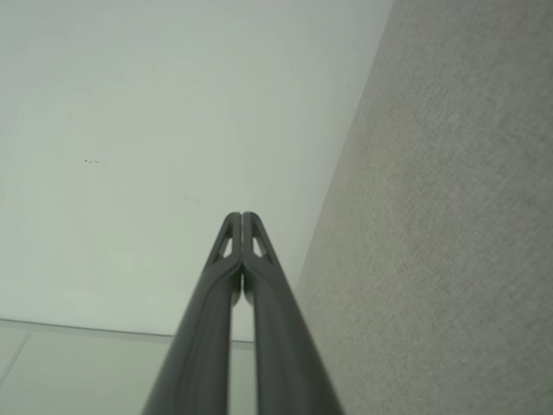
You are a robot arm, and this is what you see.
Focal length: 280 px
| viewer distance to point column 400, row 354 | 0.175 metres |
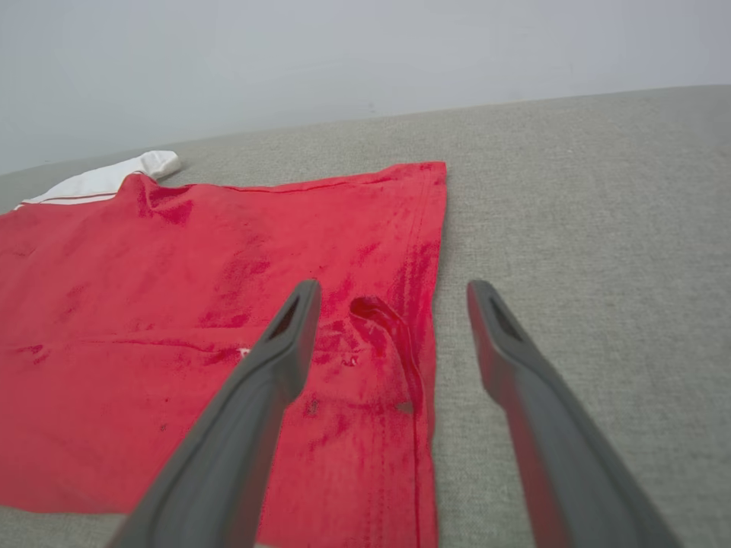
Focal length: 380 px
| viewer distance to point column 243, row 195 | 0.298 metres |
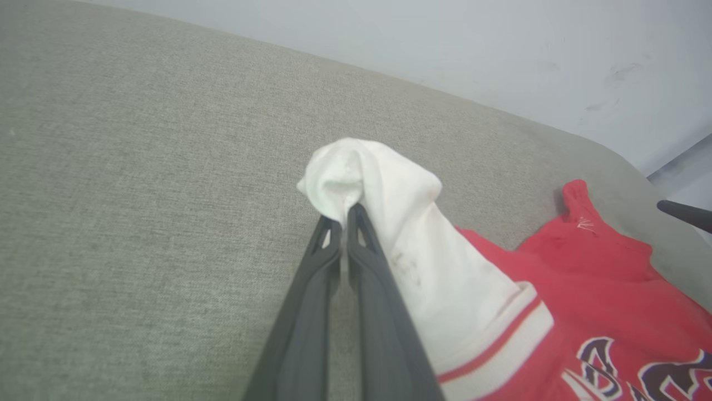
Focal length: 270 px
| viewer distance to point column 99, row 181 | 0.160 metres |
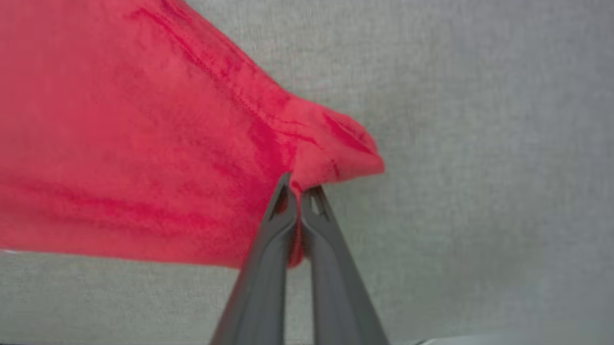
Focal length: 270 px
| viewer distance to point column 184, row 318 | 0.157 metres |
